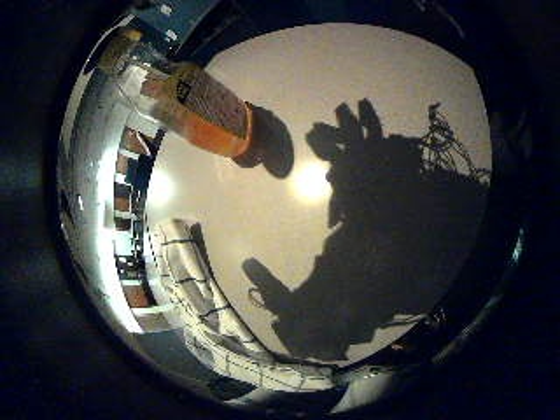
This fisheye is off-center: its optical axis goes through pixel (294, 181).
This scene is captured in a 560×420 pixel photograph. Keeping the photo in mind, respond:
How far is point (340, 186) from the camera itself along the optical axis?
0.095 metres

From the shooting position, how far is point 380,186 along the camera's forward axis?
8.3 centimetres

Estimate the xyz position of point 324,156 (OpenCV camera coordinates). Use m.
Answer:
(0.023, -0.015, 0.104)

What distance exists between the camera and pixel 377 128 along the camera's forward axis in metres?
0.091

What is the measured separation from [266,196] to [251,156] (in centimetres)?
4.9

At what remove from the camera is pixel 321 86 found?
121mm

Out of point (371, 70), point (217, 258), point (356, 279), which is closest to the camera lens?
point (356, 279)

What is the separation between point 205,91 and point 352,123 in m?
0.135

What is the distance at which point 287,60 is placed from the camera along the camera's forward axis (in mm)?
157

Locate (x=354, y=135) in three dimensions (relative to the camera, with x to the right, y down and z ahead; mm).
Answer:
(47, -32, 98)

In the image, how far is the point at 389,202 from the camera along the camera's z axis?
3.08 inches

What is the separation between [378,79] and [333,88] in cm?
4.9

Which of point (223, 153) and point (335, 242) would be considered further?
point (223, 153)

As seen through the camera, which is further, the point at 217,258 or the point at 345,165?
the point at 217,258

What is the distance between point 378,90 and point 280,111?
10.3cm

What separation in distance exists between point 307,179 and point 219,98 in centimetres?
11.7

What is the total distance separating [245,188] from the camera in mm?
131

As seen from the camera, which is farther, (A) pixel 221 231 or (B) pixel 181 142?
(B) pixel 181 142

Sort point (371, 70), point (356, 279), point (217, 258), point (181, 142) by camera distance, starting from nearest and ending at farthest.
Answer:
point (356, 279)
point (371, 70)
point (217, 258)
point (181, 142)

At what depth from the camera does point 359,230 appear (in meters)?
0.082

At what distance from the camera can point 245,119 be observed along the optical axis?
0.457ft

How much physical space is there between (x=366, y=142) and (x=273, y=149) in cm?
8.4

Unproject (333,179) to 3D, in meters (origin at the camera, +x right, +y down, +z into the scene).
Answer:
(0.028, 0.003, 0.098)
